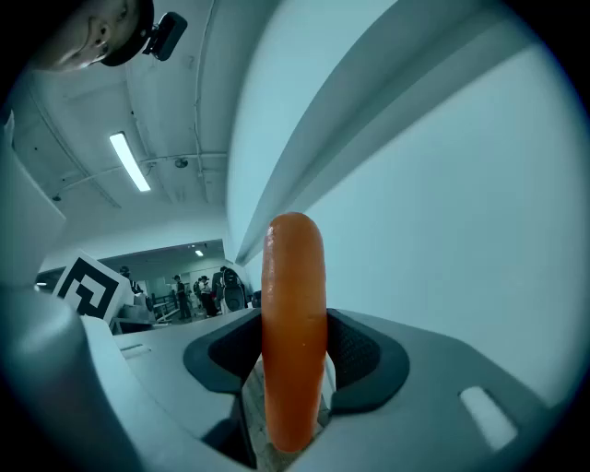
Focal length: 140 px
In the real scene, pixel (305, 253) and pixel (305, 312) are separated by 41mm, point to point.
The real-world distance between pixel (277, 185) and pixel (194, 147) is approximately 1917mm.
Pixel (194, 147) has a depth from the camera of 1532mm.
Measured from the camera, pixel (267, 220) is 1093mm away.
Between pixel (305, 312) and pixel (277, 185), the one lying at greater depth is pixel (277, 185).
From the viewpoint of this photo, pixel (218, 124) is 1348mm away.
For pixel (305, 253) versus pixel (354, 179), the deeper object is pixel (354, 179).
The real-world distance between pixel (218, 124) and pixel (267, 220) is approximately 1527mm.
